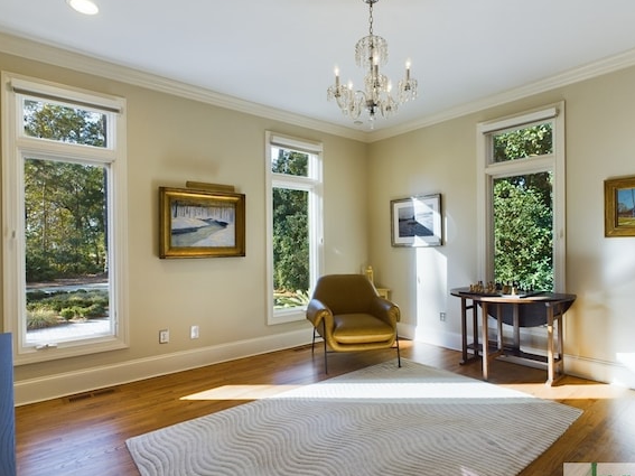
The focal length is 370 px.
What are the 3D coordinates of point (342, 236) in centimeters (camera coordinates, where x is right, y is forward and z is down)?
(33, 500, -1)

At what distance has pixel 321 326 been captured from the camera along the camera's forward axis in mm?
3519

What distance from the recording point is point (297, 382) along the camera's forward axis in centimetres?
329

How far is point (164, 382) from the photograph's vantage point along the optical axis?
333 centimetres

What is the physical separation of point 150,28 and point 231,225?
6.11 feet

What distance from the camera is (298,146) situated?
15.0ft

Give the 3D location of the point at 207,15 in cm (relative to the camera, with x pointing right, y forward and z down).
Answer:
(-74, 259, -151)

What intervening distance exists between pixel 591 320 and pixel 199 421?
11.0ft

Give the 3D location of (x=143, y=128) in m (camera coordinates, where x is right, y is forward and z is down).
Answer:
(-1.59, 3.49, -1.00)

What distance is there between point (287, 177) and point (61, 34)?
7.83 feet

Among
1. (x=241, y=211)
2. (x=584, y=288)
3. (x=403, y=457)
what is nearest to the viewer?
(x=403, y=457)

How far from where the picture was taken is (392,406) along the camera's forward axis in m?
2.73

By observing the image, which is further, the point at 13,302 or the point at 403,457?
the point at 13,302

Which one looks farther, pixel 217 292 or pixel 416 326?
pixel 416 326

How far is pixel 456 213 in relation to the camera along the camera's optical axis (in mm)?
4271

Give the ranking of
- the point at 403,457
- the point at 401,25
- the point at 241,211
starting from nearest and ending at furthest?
1. the point at 403,457
2. the point at 401,25
3. the point at 241,211

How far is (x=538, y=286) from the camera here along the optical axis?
3695mm

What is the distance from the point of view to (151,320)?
11.4 ft

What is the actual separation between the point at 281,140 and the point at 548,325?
3.30 metres

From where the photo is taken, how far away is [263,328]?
4251 mm

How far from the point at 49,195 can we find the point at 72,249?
464mm

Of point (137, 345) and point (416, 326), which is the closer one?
point (137, 345)

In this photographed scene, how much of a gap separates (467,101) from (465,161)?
2.11ft
